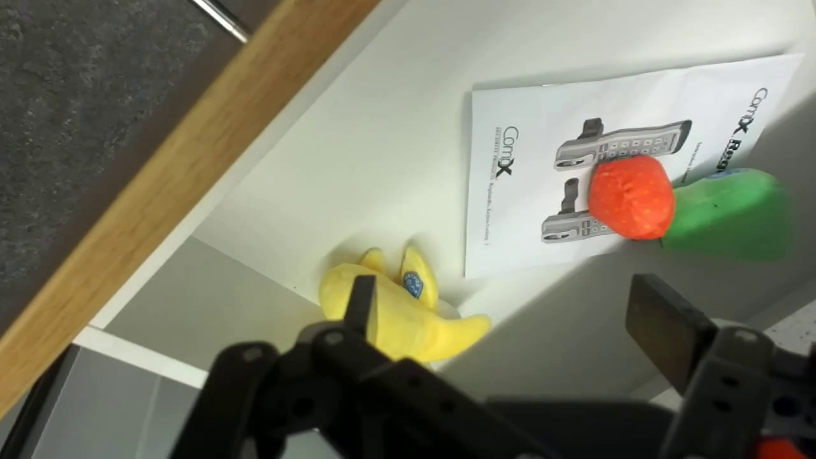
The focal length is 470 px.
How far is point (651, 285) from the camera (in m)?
0.145
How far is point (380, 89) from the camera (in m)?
0.241
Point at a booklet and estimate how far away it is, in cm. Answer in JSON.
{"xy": [529, 185], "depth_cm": 30.3}
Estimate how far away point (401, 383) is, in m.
0.092
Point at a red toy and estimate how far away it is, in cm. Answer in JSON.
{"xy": [631, 197], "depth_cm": 29.4}
